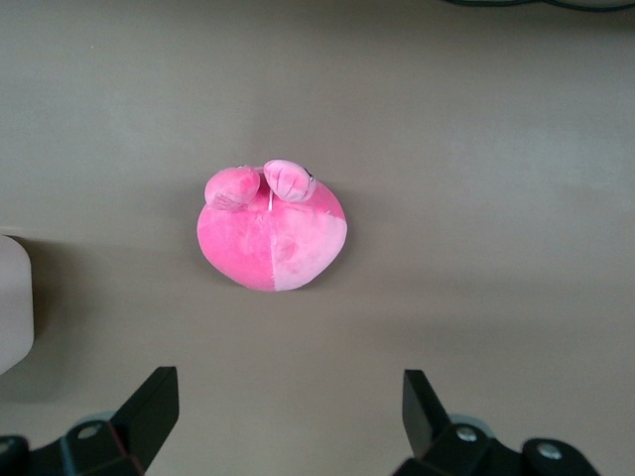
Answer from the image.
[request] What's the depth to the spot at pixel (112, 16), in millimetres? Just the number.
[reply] 521
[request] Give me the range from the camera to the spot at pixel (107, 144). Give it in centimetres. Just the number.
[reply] 54.2
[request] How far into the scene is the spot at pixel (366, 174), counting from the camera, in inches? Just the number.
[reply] 21.9
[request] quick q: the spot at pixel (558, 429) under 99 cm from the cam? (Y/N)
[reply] Y
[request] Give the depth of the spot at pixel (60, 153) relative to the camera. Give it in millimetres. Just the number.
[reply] 542
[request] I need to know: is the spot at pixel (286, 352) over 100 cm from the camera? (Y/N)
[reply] N
